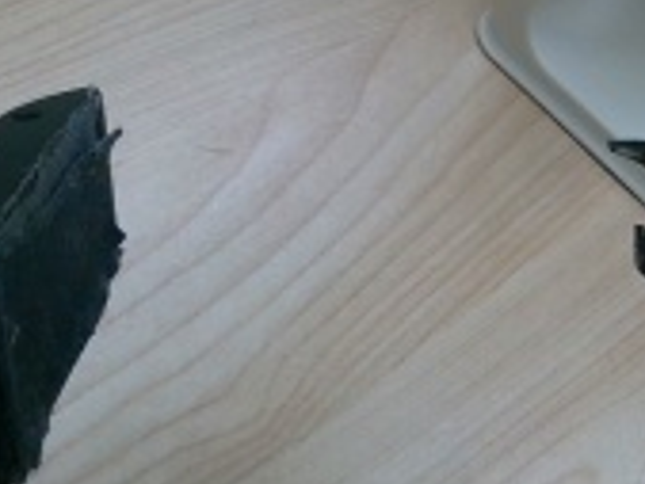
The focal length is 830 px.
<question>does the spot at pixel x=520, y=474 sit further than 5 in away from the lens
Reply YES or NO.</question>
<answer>YES</answer>
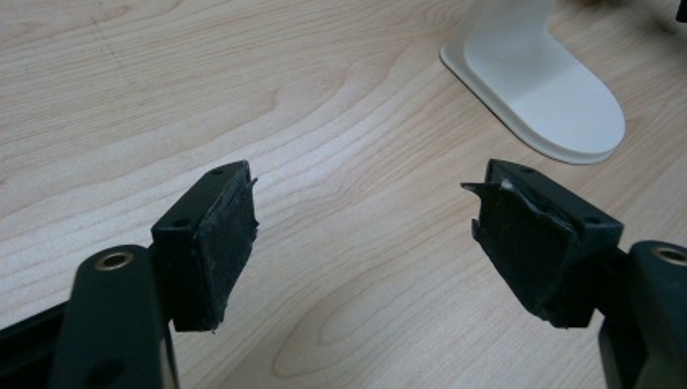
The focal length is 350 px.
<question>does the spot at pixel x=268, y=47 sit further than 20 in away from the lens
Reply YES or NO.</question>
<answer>NO</answer>
